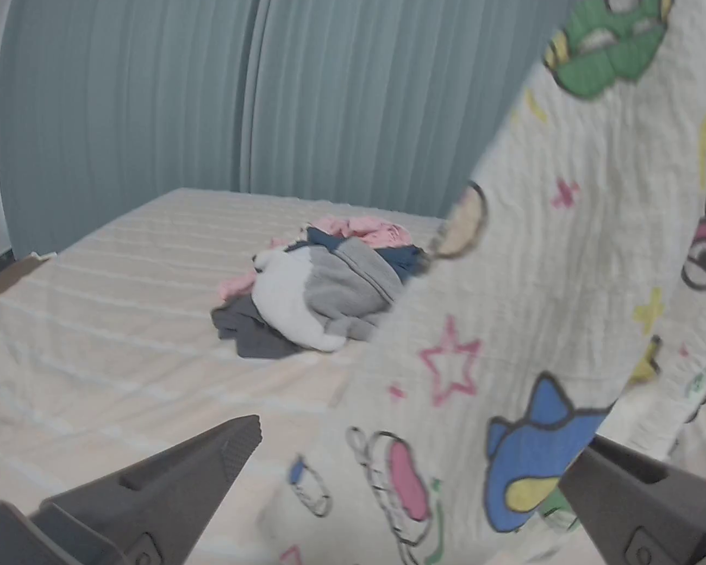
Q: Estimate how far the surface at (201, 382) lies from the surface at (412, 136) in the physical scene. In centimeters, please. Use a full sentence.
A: Measured in 3D, the distance from the surface at (412, 136) to the surface at (201, 382) is 133.6 centimetres.
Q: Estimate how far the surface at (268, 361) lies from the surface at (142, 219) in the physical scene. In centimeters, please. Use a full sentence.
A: Measured in 3D, the distance from the surface at (142, 219) to the surface at (268, 361) is 72.7 centimetres.
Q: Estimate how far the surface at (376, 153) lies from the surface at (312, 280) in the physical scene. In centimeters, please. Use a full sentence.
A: Measured in 3D, the distance from the surface at (312, 280) to the surface at (376, 153) is 109.8 centimetres.
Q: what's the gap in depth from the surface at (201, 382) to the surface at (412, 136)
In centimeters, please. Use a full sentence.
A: The depth offset of the surface at (412, 136) relative to the surface at (201, 382) is 94.8 centimetres.
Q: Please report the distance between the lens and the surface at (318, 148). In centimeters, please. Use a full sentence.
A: The z-distance from the camera to the surface at (318, 148) is 123.6 centimetres.
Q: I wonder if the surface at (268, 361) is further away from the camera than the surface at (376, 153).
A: no
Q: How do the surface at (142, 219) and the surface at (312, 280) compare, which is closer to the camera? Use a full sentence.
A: Comparing how far the surface at (142, 219) and the surface at (312, 280) are from the camera, the nearer is the surface at (312, 280).
